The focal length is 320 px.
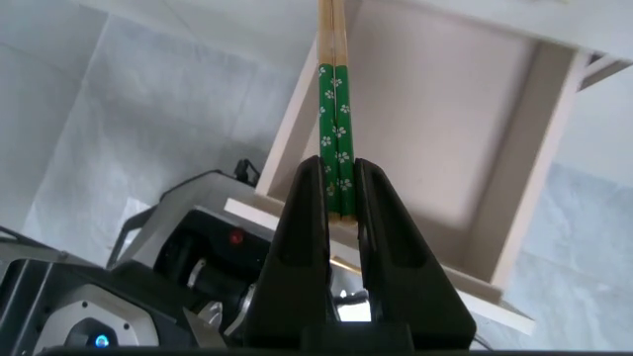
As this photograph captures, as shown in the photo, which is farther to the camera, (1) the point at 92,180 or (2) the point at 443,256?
(1) the point at 92,180

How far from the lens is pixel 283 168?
495 millimetres

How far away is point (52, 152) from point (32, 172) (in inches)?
3.40

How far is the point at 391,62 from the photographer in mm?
581

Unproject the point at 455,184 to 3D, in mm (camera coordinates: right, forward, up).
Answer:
(244, 563, -12)

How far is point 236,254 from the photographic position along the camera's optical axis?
795 millimetres

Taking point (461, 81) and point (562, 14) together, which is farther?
point (461, 81)

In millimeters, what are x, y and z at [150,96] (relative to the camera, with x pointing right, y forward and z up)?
(-543, 1056, 268)

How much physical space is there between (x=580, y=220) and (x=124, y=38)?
1.498 m

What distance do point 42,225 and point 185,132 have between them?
2.155ft

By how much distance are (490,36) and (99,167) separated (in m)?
1.191

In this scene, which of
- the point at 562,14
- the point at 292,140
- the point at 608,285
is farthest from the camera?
the point at 608,285

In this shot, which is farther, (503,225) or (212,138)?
(212,138)

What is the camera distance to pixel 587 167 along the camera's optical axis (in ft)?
2.564

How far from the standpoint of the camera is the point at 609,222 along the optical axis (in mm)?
858

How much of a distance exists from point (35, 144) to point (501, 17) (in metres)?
1.286

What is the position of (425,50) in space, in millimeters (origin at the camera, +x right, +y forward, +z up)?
(196, 572, 226)

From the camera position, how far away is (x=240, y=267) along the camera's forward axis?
2.620 feet

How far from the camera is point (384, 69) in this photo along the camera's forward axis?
1.914 ft

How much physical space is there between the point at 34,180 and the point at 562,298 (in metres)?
1.661

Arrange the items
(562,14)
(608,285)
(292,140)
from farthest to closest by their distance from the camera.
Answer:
(608,285), (292,140), (562,14)

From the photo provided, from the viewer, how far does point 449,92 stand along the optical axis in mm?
565

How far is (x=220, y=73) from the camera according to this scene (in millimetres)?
1024
